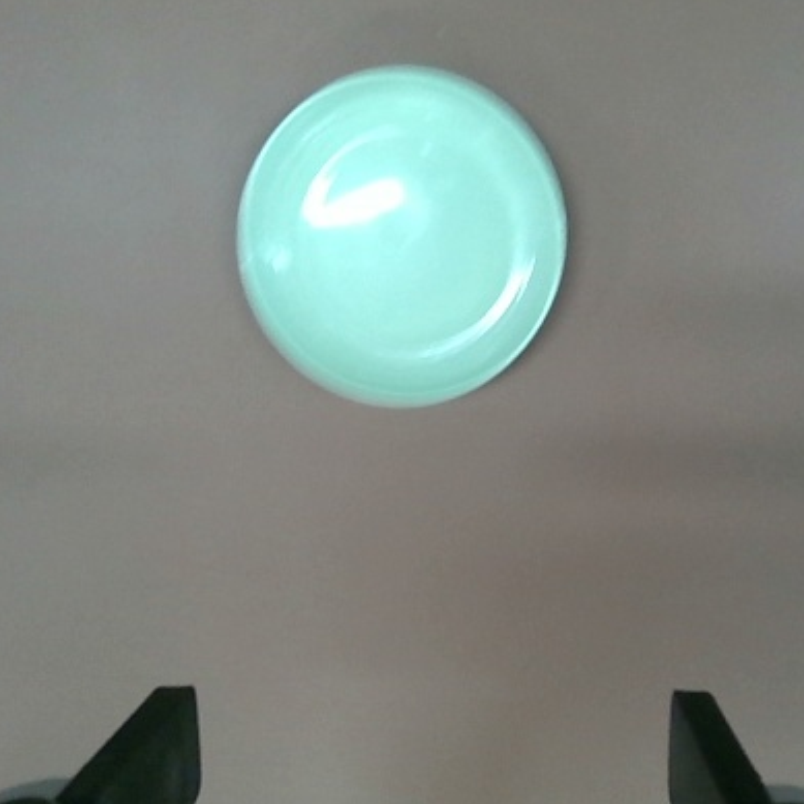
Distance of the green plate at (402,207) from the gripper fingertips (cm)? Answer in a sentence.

The gap from the gripper tips to the green plate is around 40.0 cm.

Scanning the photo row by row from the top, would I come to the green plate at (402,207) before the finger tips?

Yes.

